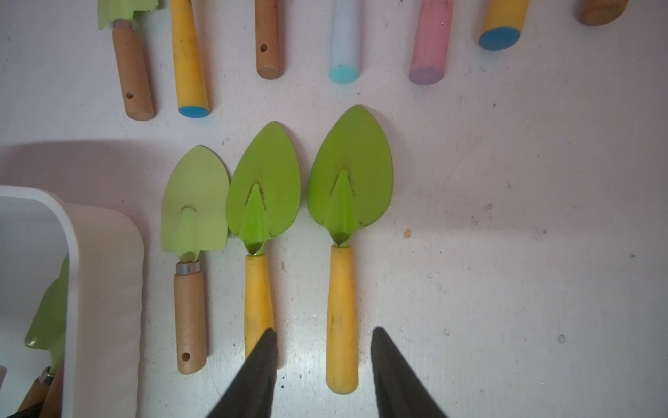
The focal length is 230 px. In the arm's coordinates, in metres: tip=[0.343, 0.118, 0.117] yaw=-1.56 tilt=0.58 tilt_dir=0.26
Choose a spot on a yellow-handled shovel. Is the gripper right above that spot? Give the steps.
Yellow-handled shovel: pixel (341, 307)
Going straight down, the gripper lands at: (341, 293)
Offset right in the image ~ 0.000 m
Offset up in the image ~ -0.009 m
Image right, in the arm's axes = (cos(yaw), sin(yaw)) = (cos(-1.56), sin(-1.56)) = (0.011, -1.000)
Image up, in the arm's axes = (-sin(yaw), cos(yaw)) = (1.000, 0.011)
Move = offset right * image right + offset up * image up = 0.000 * (0.011, -1.000) + (-0.009) * (1.000, 0.011) = (-0.009, 0.000) m
Goal = tip + move = (0.343, 0.118) + (-0.009, 0.000) = (0.334, 0.118) m
Distance to move = sqrt((-0.009)**2 + 0.000**2) = 0.009 m
Lined up (within 0.02 m)? 0.009 < 0.02, so yes
